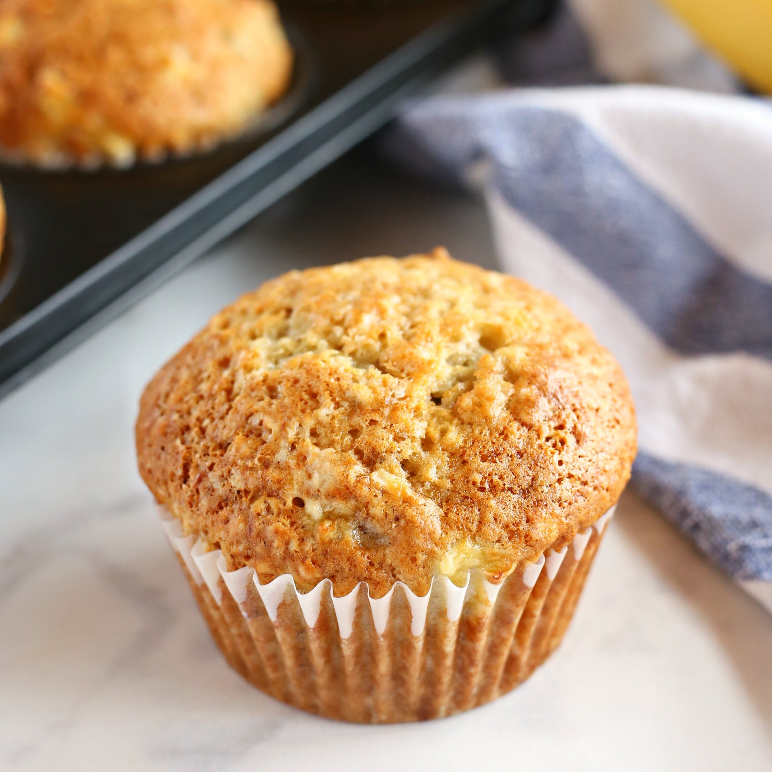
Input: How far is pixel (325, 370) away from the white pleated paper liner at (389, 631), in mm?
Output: Around 40 mm, point to point.
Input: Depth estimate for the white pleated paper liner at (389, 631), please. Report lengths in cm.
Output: I'd estimate 20.1 cm.
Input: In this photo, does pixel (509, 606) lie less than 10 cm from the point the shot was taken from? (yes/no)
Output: No.
